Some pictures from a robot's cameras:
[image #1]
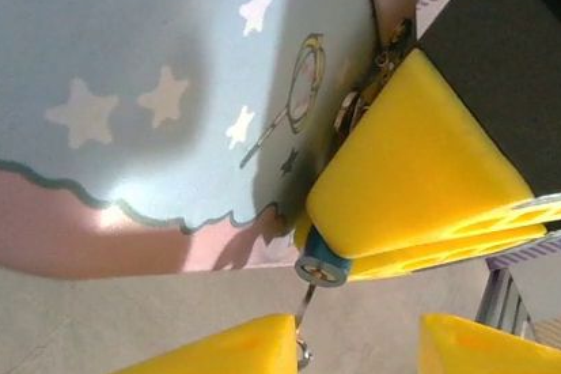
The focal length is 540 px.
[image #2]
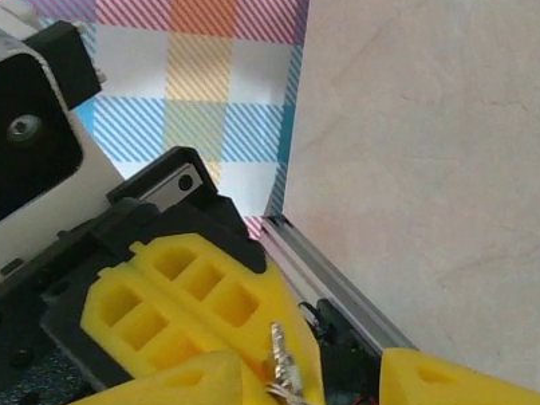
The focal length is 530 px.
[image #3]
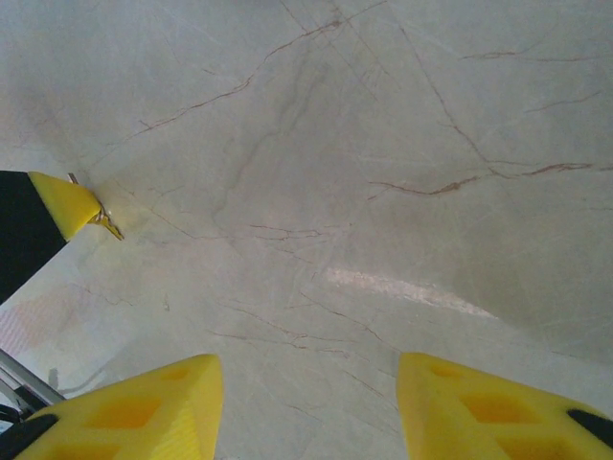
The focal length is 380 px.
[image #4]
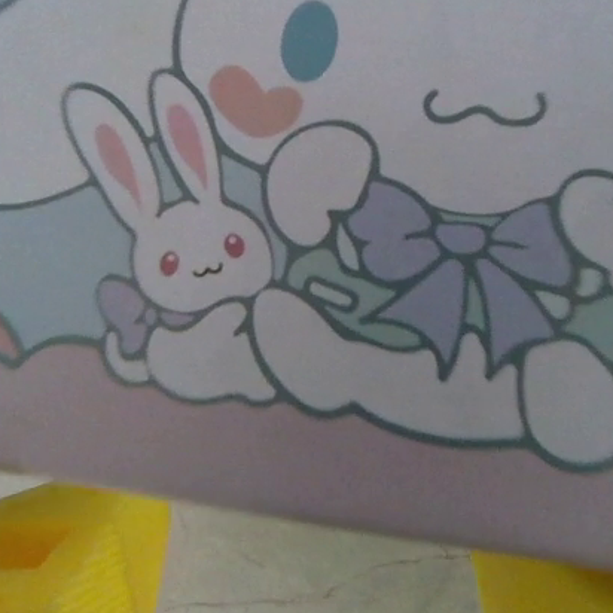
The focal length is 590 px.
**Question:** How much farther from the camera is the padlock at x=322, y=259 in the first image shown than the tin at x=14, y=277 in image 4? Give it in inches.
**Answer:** 1.8

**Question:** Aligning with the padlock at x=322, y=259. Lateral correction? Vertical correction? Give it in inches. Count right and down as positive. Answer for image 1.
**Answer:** (-0.3, -0.2)

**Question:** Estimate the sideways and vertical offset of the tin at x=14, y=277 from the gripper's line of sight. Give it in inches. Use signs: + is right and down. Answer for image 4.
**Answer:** (-1.2, -1.8)

